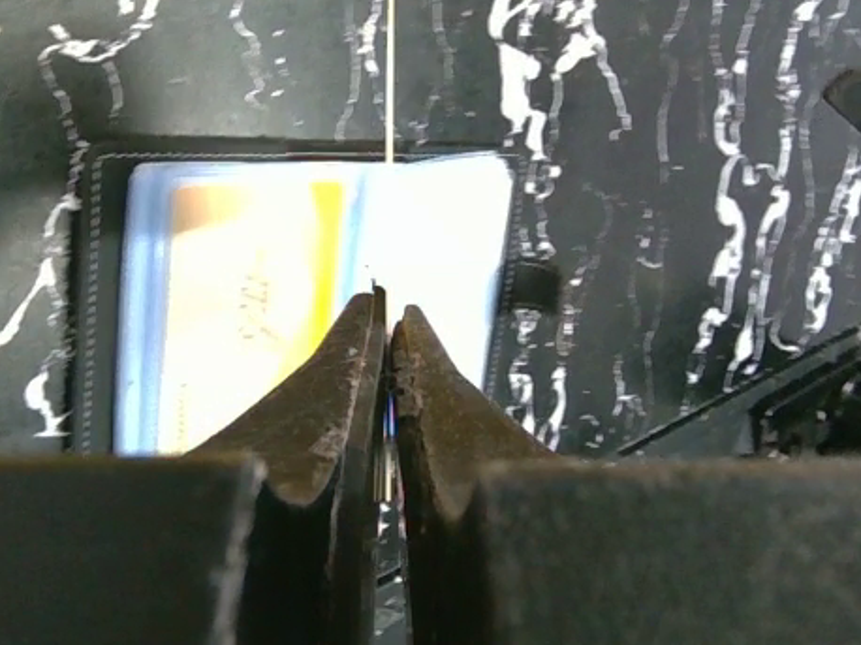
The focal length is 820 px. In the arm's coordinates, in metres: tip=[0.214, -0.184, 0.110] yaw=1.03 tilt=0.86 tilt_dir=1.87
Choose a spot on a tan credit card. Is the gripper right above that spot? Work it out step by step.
Tan credit card: pixel (256, 232)
Where the gripper would land: (191, 209)
Gap right in the image ≈ 0.019 m
Gap up in the image ≈ -0.010 m
Image right, in the arm's axes = (cos(yaw), sin(yaw)) = (cos(1.03), sin(1.03)) = (0.515, 0.857)
Image up, in the arm's axes = (-sin(yaw), cos(yaw)) = (-0.857, 0.515)
Move = gap right · image right + gap up · image up = 0.019 · (0.515, 0.857) + (-0.010) · (-0.857, 0.515) = (0.018, 0.011) m
Target = tip + move = (0.214, -0.184) + (0.018, 0.011) = (0.232, -0.173) m
Distance to move = √(0.018² + 0.011²) = 0.021 m
Lined up (within 0.02 m)? 0.021 ≥ 0.02, so no
